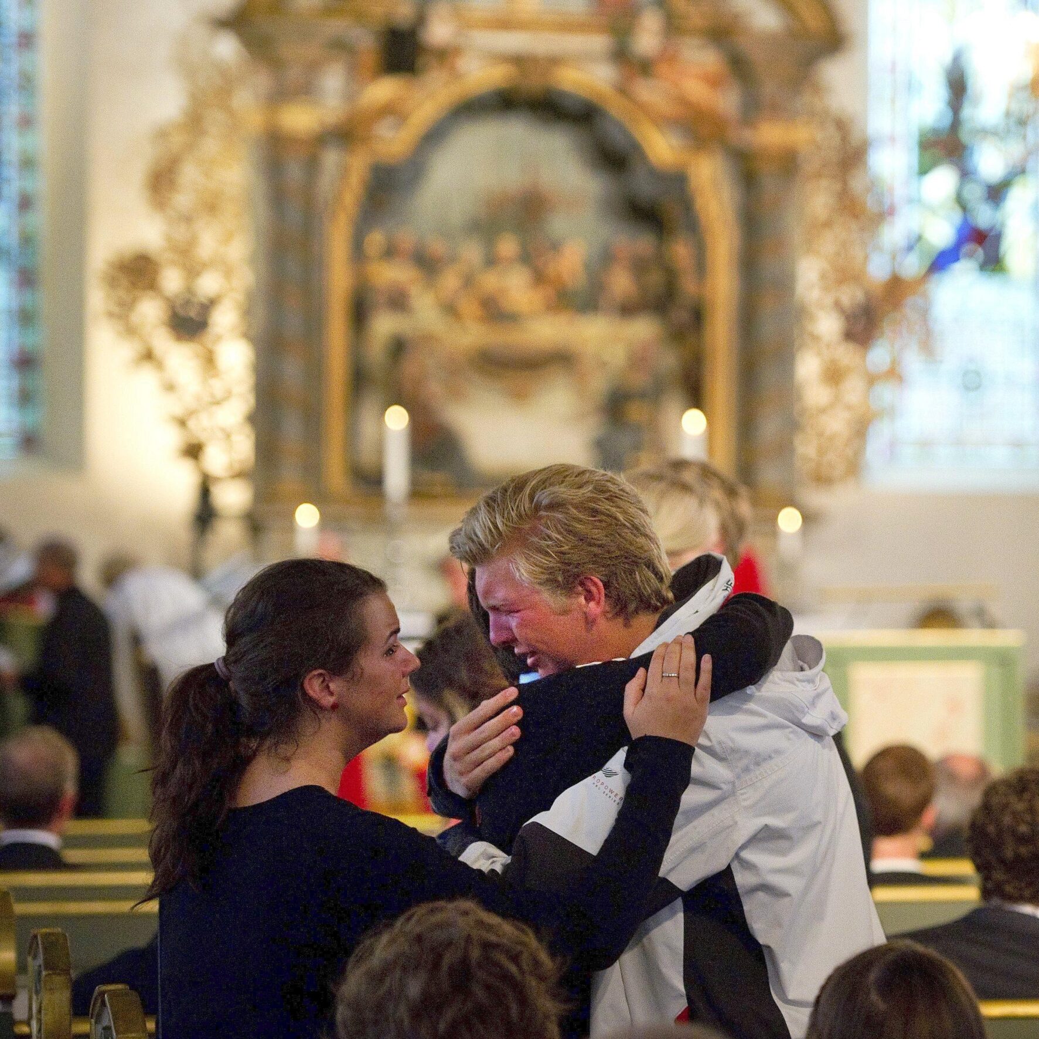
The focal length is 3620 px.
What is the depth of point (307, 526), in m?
14.305
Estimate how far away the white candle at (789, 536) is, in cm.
1616.9
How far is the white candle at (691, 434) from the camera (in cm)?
1595.9
